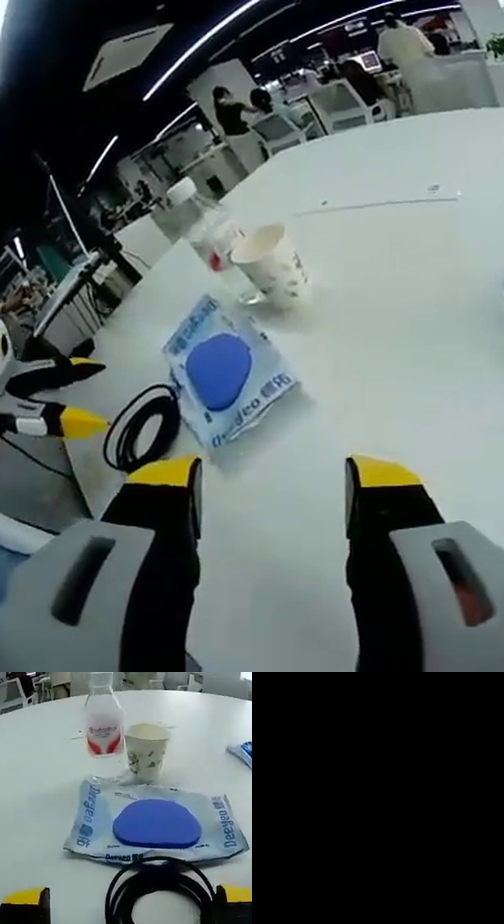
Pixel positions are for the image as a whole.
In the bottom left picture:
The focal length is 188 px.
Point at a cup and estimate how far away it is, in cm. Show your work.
Pixel: (146, 751)
Endpoints: (126, 753), (164, 753)
Size in the image = 164 - 126 = 38 px
Actual size ~ 5.7 cm
Distance from the camera = focal length * actual size / size in the image = 188 * 5.7 / 38 = 28.2 cm
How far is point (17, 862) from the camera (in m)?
0.198
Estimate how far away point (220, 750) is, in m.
0.413
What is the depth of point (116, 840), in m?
0.222
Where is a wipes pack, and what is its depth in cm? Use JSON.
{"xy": [156, 828], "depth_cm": 22.8}
